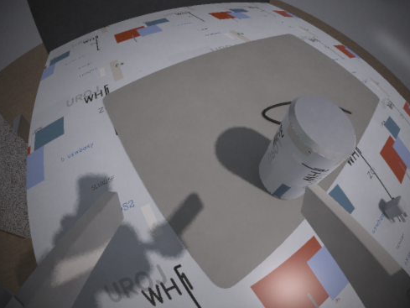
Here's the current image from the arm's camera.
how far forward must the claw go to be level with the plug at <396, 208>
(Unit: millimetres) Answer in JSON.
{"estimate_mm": 63}
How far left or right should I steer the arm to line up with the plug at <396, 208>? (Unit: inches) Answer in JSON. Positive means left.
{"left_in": -11.4}
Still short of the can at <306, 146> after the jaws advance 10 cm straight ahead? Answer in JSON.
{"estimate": false}
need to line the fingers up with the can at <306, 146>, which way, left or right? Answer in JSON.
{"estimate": "right"}
